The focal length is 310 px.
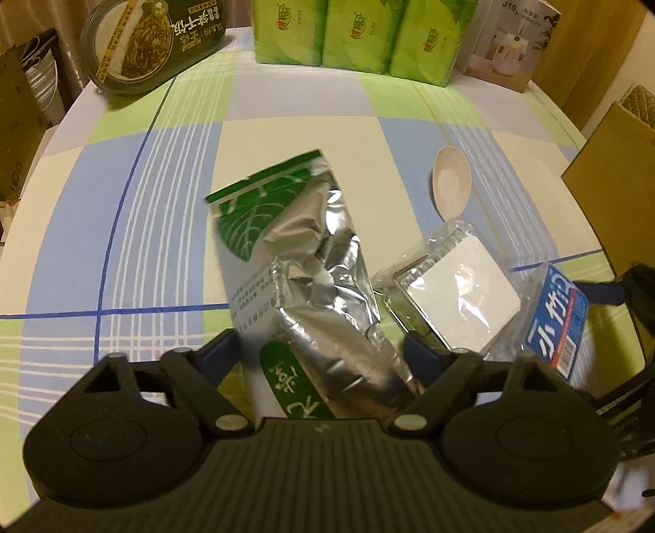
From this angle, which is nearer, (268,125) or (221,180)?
(221,180)

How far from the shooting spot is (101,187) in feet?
0.64

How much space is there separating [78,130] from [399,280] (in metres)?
0.34

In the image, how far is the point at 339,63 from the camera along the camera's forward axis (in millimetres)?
310

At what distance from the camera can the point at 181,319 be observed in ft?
0.52

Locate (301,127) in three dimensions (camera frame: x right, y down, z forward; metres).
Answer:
(-0.020, -0.117, 0.250)

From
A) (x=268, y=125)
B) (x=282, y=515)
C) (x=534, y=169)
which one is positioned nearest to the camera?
(x=282, y=515)

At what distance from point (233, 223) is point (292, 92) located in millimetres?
206

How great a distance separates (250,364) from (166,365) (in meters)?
0.04

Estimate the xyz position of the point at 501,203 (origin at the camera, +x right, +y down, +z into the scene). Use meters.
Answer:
(0.159, -0.052, 0.237)

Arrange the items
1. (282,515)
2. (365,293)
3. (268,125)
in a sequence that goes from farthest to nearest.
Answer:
(268,125) → (365,293) → (282,515)

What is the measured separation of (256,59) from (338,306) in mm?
326

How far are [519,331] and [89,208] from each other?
310 millimetres

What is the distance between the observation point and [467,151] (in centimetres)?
26.8

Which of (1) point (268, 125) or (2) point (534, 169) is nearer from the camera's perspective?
(1) point (268, 125)

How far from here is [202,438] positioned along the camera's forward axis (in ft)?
0.18

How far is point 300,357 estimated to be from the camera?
0.11 meters

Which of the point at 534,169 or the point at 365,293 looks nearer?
the point at 365,293

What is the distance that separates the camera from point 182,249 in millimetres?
180

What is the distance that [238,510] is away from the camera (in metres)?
0.04

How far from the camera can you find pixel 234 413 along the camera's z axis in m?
0.06

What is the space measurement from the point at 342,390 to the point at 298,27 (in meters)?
0.35

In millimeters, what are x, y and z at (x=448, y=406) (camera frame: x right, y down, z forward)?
(30, 35, 64)
